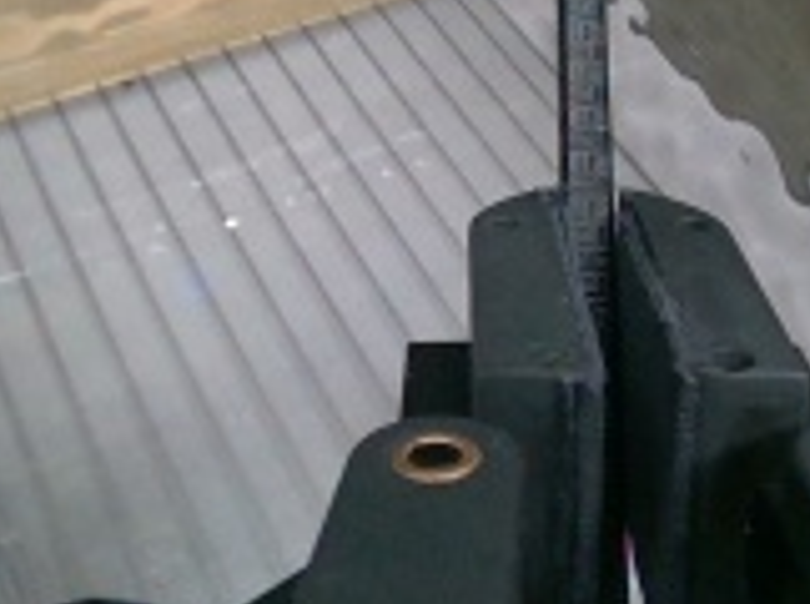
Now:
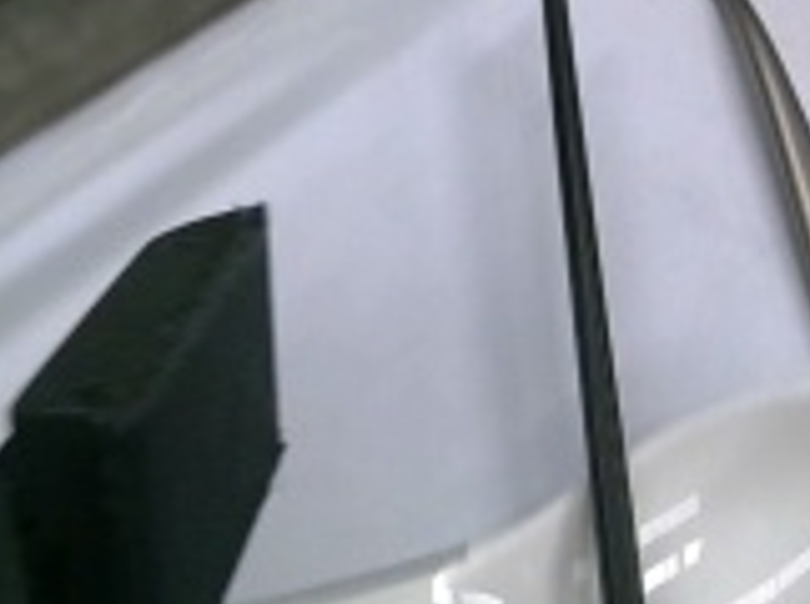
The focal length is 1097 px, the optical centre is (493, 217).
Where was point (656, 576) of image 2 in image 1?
out of view
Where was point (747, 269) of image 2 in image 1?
out of view
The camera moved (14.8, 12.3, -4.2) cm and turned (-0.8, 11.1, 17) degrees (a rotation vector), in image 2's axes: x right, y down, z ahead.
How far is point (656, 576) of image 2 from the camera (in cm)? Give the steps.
Match in image 1: out of view, so can't triangulate
Depth ≈ 14.2 cm
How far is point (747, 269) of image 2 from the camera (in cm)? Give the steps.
Match in image 1: out of view, so can't triangulate
Depth ≈ 19.2 cm
